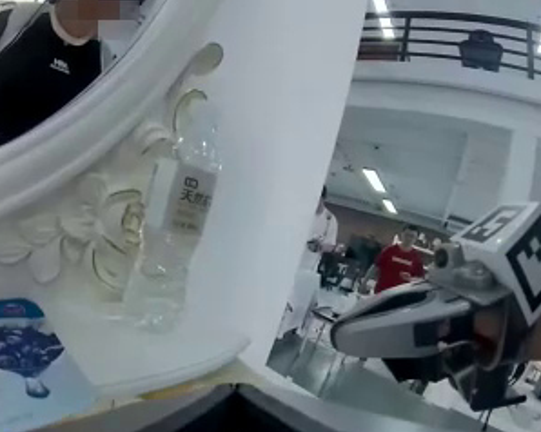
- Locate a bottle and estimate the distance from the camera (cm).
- (x=177, y=224), 23.6 centimeters
